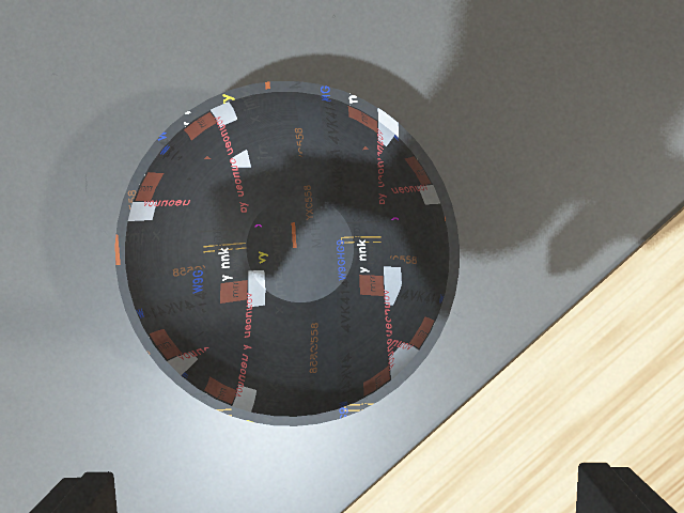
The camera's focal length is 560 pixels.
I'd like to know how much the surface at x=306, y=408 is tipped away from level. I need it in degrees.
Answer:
Approximately 76°
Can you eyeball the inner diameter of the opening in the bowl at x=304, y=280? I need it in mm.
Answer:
Approximately 106 mm
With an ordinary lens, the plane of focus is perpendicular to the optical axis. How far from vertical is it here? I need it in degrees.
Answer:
Approximately 84°
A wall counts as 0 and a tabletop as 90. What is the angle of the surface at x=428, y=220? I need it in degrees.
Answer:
Approximately 29°
